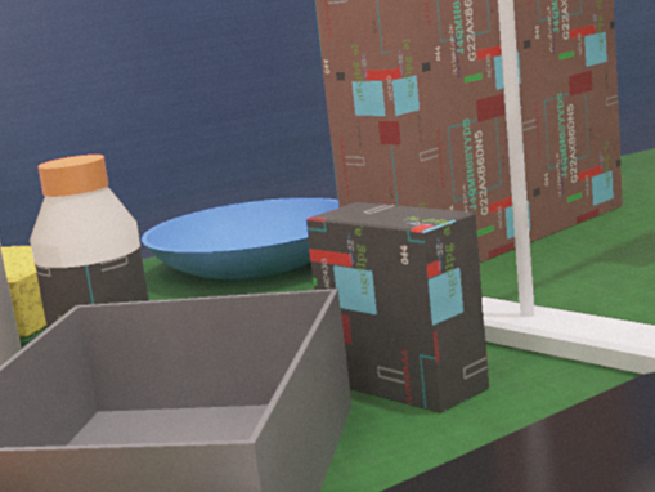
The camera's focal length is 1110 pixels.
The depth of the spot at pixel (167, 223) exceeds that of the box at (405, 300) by 0.30 metres.
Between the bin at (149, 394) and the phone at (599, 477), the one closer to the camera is the phone.
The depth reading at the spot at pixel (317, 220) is 0.47 metres.
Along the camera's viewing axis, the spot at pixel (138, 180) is 0.88 metres out.
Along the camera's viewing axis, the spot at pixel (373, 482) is 0.39 metres out.
